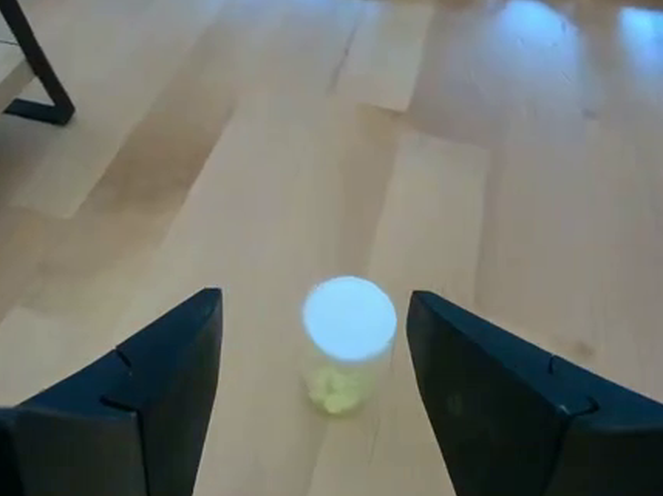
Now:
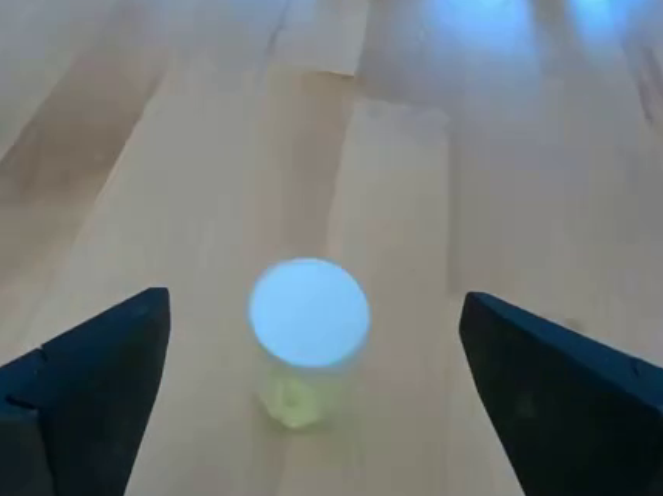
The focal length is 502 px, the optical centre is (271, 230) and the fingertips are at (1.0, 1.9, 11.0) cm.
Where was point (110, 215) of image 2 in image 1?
[190, 224]
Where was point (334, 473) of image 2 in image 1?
[364, 454]
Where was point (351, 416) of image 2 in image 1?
[380, 405]
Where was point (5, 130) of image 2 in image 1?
[106, 148]
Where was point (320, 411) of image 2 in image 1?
[355, 399]
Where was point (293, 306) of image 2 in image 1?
[336, 311]
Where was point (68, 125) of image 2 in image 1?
[157, 145]
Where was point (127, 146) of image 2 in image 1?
[206, 165]
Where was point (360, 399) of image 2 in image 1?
[390, 394]
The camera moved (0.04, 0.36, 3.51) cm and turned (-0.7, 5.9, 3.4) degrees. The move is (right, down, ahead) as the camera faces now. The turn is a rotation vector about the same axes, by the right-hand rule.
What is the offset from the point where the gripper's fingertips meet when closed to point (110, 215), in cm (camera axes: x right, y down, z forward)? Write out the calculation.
Same point in image 1: (190, 224)
Lens distortion: small
Without the rotation = (190, 224) rotated by (0.7, -5.9, -3.4) degrees = (135, 224)
Shift in x = 135 - 110 = 25 px
Pixels from centre = 135 - 271 = -136 px
Depth = (focal length * move right - pixels from centre * move ahead) / shift = (502 * 0.04 - (-136) * 3.51) / 25 = (20.08 - (-477.36)) / 25 = 497.44 / 25 = 19.9 cm
Right of the camera = (x - centre x) * depth / focal length = (110 - 271) * 19.9 / 502 = -6.4 cm
Down from the camera = (y - centre y) * depth / focal length = (215 - 230) * 19.9 / 502 = -0.6 cm
From the fingertips = (right, down, depth) - fingertips = (-6.4, -0.6, 19.9) - (1.0, 1.9, 11.0) = (-7.4, -2.5, 8.9) cm
If I closed now, would that point be between the fingertips? no
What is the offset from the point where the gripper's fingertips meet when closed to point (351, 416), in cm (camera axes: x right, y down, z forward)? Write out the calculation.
Same point in image 1: (380, 405)
Lens distortion: small
Without the rotation = (380, 405) rotated by (0.7, -5.9, -3.4) degrees = (336, 390)
Shift in y = 390 - 416 = -26 px
Pixels from centre = 390 - 230 = 160 px
Depth = (focal length * move down - pixels from centre * move ahead) / shift = (502 * 0.36 - 160 * 3.51) / (-26) = (180.72 - 561.6) / (-26) = -380.88 / (-26) = 14.6 cm
Right of the camera = (x - centre x) * depth / focal length = (351 - 271) * 14.6 / 502 = 2.3 cm
Down from the camera = (y - centre y) * depth / focal length = (416 - 230) * 14.6 / 502 = 5.4 cm
From the fingertips = (right, down, depth) - fingertips = (2.3, 5.4, 14.6) - (1.0, 1.9, 11.0) = (1.3, 3.5, 3.6) cm
If I closed now, would that point be between the fingertips? no
